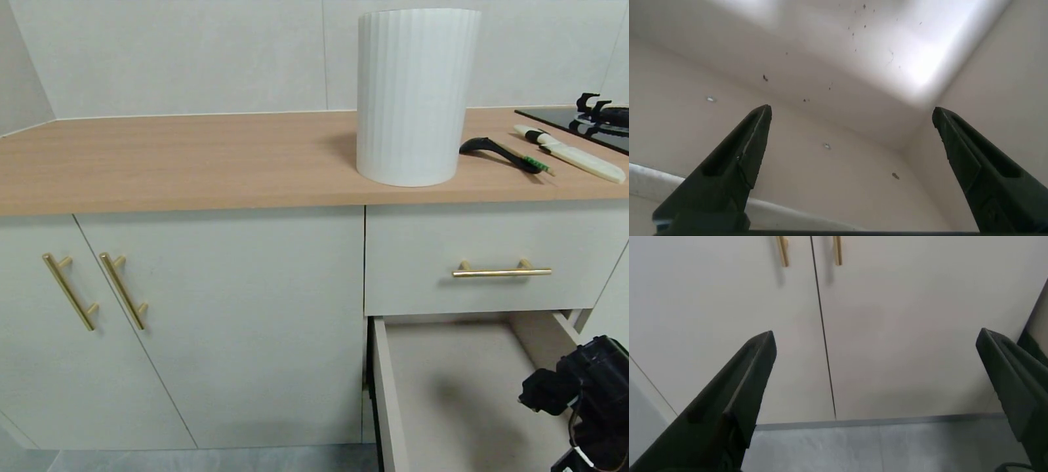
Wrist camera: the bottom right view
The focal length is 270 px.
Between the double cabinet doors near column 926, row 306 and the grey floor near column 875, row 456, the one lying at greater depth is the grey floor.
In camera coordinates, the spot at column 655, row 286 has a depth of 44.7 centimeters.
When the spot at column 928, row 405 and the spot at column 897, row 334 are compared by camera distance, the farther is the spot at column 928, row 405.
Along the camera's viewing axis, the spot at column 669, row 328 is 50.4 centimeters out.
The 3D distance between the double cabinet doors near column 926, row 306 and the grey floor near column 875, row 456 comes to 44.8 centimeters.
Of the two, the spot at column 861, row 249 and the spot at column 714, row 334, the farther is the spot at column 714, row 334.
